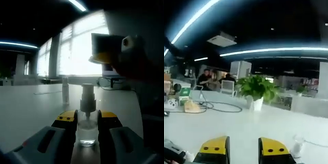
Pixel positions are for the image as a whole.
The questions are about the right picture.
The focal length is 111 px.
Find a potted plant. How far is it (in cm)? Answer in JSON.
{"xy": [256, 89], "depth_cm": 90.7}
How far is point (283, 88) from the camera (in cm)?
485.3
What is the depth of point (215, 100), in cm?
120.3
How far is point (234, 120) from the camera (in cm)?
66.1
